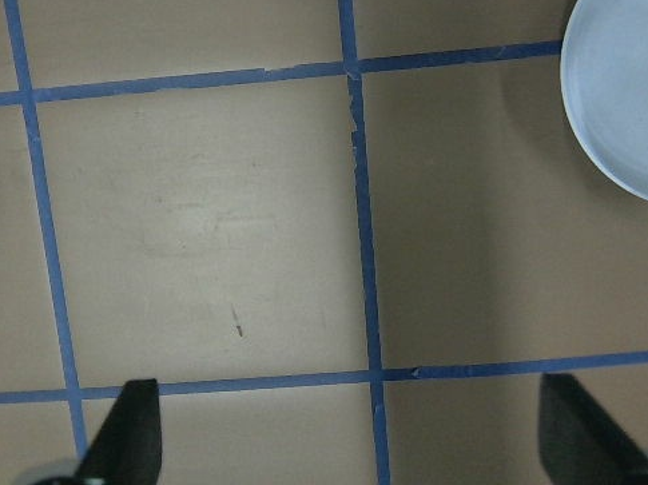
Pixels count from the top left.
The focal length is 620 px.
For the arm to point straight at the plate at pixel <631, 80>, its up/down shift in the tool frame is 86 mm up.
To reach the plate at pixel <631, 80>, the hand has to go right.
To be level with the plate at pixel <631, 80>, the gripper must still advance 285 mm.
